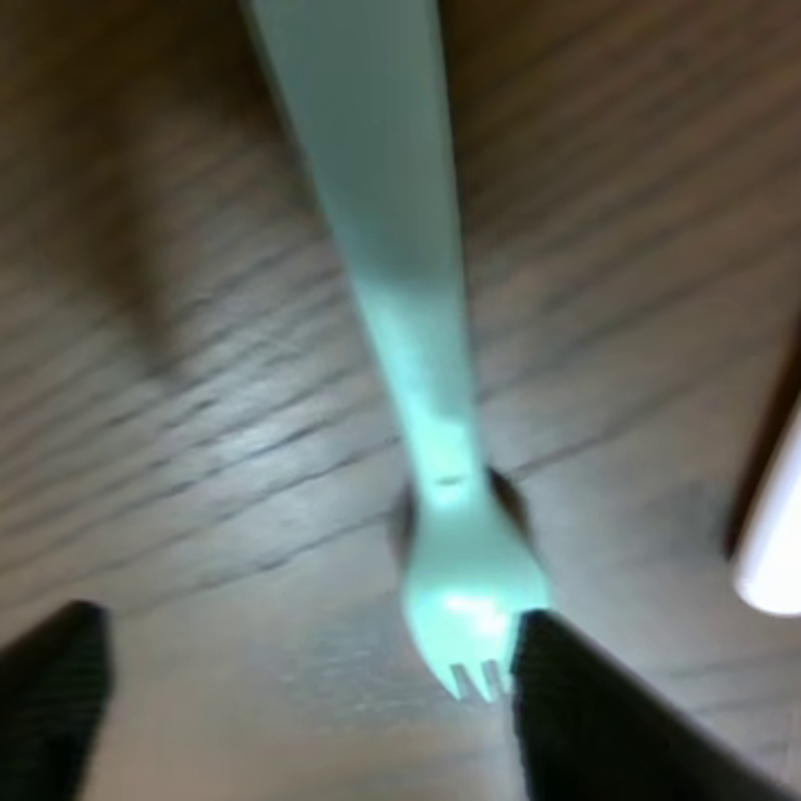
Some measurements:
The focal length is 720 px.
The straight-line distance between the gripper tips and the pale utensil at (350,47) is 3.2 inches.
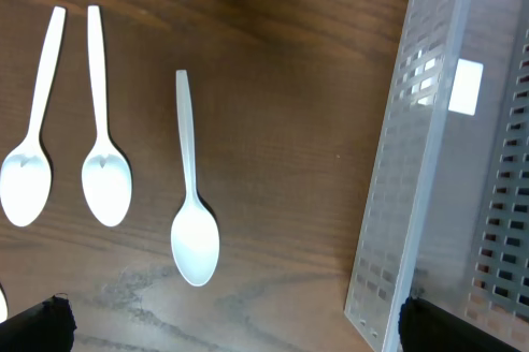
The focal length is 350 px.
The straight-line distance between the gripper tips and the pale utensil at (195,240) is 7.4 inches.
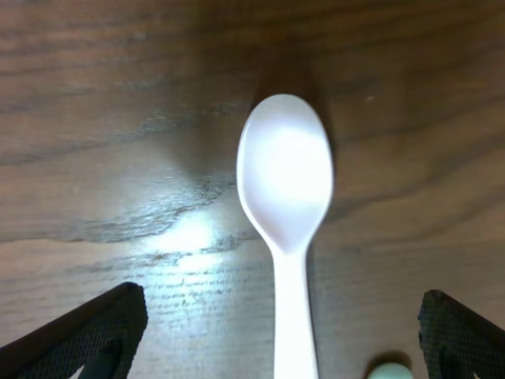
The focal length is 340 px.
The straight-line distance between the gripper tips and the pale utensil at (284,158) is 1.9 inches.
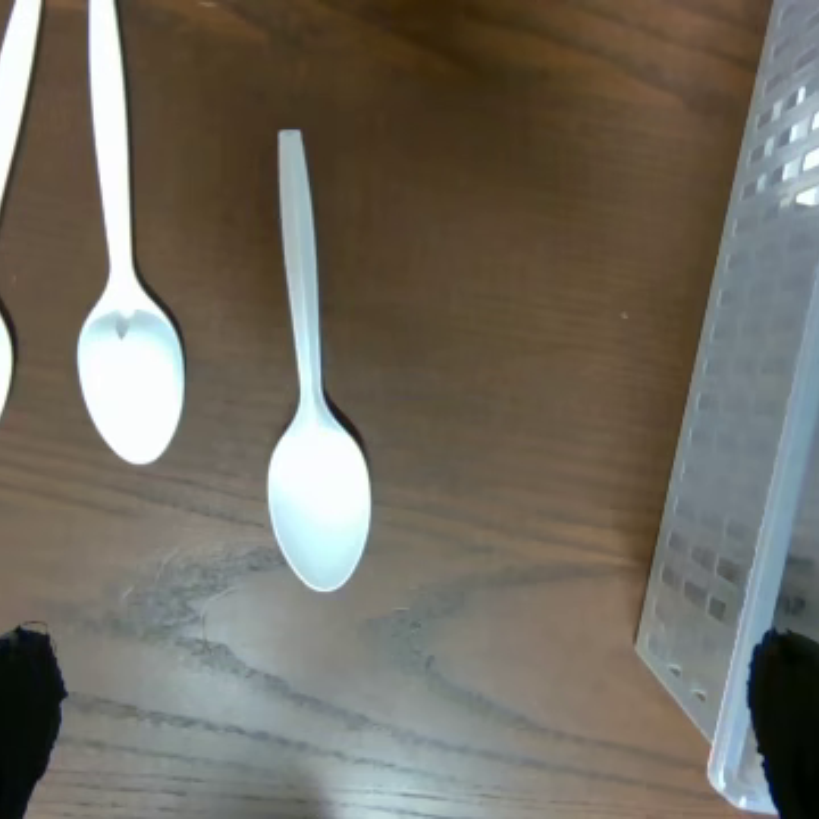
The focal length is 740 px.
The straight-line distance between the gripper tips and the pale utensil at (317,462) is 7.3 inches.
